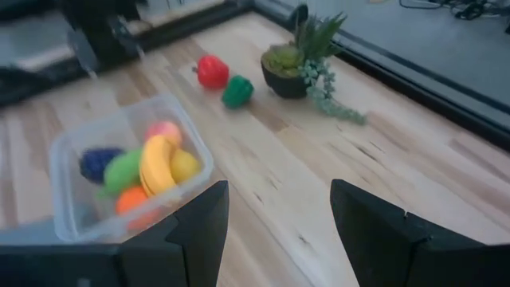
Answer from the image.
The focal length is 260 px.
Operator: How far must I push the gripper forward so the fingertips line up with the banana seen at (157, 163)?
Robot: 0.184 metres
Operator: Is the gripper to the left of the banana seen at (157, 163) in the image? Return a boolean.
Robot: false
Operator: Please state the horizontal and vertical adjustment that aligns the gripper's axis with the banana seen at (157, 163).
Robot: left by 0.128 metres, down by 0.072 metres
